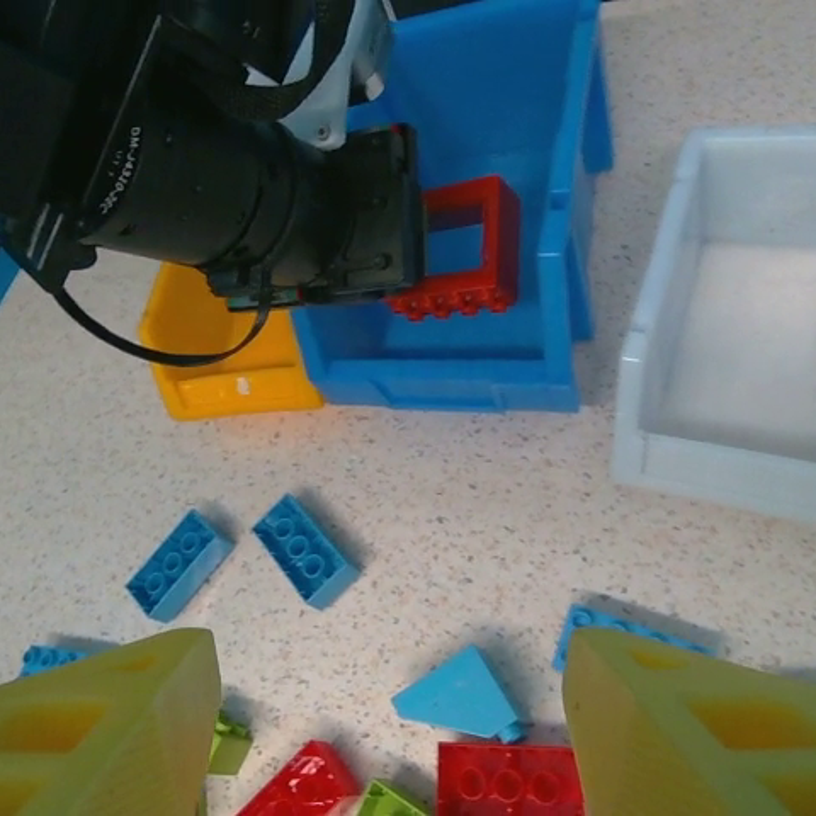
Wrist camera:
The red studded brick lies roughly 9 inches from the fingertips.
To grasp the small white plastic bin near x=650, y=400, the jaws have to slide right.
Ignoring sideways offset, the small white plastic bin is ahead of the fingertips along the gripper's axis by 9 inches.
